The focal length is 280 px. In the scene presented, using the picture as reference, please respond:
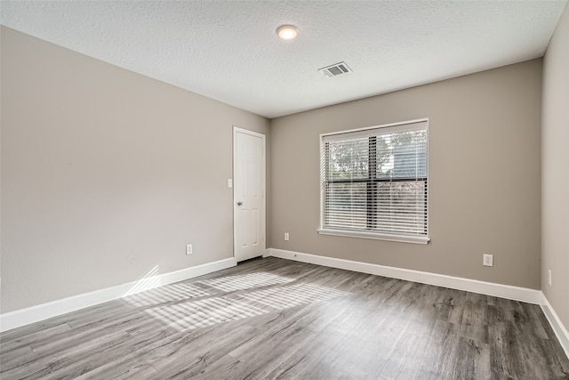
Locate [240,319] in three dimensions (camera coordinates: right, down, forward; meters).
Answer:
(-0.40, 1.17, 2.53)

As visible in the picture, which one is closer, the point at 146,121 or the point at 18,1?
the point at 18,1

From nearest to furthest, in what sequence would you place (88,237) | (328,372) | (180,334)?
(328,372)
(180,334)
(88,237)

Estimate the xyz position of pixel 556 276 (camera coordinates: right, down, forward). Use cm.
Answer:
(220, 70, 226)

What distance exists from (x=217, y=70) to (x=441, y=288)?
3.59m

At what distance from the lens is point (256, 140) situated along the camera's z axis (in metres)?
4.84

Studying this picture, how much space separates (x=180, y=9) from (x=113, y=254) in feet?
8.10

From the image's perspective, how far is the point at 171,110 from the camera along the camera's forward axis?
3.56 meters

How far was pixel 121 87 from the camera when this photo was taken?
3.08 meters

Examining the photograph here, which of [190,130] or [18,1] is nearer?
[18,1]

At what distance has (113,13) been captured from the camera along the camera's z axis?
85.4 inches

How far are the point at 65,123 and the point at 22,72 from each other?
0.49 m

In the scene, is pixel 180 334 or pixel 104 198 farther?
pixel 104 198

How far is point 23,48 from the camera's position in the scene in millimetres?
2426

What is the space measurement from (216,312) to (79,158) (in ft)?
6.61

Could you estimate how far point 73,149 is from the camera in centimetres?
272

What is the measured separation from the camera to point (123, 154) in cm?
310

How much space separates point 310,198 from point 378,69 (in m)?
2.19

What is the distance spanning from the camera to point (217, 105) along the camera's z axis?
13.6ft

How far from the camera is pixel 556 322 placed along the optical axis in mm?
2234

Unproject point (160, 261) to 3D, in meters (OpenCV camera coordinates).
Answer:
(-1.52, 0.87, 3.44)

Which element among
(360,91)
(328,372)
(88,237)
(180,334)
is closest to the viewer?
(328,372)

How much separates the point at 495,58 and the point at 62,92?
4268mm
